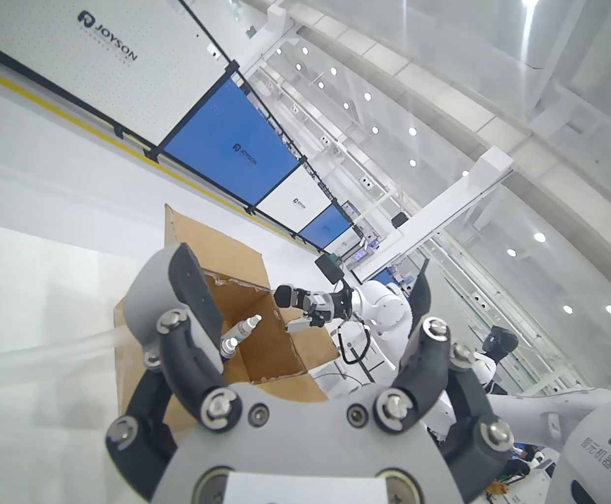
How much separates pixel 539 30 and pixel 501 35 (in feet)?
2.37

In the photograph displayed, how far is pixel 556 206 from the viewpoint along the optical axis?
5.44 meters

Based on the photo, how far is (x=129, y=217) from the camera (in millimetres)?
1509

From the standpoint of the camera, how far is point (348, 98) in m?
7.64

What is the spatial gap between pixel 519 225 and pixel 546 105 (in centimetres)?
309.1

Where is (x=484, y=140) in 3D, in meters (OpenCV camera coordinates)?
(4.689, -2.938, 5.843)

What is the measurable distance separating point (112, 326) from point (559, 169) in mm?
8607

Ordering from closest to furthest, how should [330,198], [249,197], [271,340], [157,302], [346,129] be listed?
[157,302], [271,340], [249,197], [330,198], [346,129]

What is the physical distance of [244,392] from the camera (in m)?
0.06

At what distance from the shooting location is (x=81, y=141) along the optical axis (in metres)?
1.55

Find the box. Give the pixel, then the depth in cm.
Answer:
[264, 334], 60.0 cm

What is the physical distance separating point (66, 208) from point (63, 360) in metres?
1.28

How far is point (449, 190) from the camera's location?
608.4 cm

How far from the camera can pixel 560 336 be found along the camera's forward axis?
6025 millimetres

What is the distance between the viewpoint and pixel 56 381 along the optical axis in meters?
0.30

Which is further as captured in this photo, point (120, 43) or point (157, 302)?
point (120, 43)

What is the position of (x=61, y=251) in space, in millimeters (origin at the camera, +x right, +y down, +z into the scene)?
(-461, -1, 421)

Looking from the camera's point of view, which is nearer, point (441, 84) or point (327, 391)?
point (327, 391)
